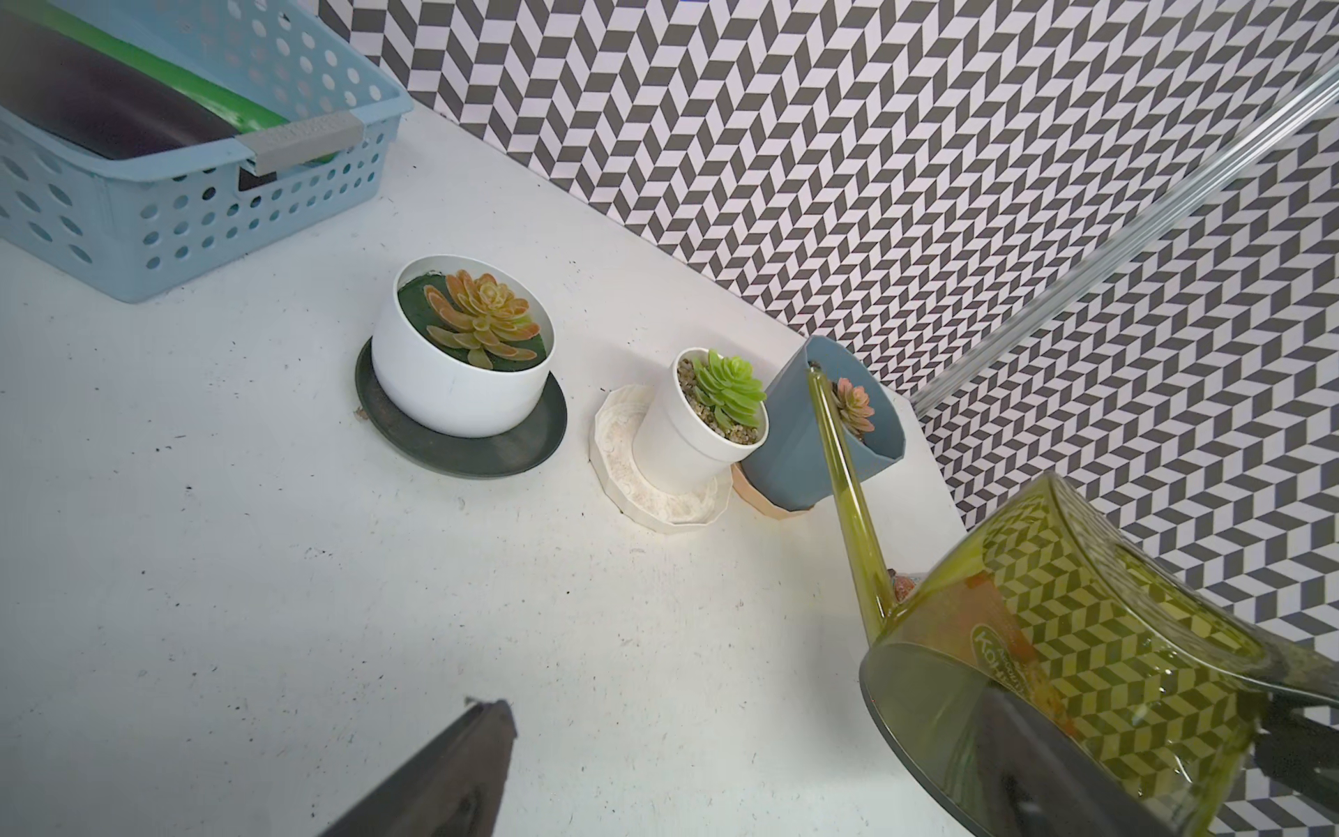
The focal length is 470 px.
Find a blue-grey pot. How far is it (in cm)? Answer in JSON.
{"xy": [783, 469], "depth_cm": 45.8}
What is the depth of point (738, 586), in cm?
40.8
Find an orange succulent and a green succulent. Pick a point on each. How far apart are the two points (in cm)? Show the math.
Orange succulent: pixel (485, 318), depth ≈ 28.6 cm
Green succulent: pixel (732, 393), depth ≈ 36.8 cm
Difference across the image ≈ 16.1 cm
Depth difference = 36.8 − 28.6 = 8.2 cm
Distance = √(difference across the image² + depth difference²) = √(16.1² + 8.2²) = 18.1 cm
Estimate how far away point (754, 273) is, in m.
0.732
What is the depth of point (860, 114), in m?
0.588
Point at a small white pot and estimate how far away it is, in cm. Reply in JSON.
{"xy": [471, 402], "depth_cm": 28.9}
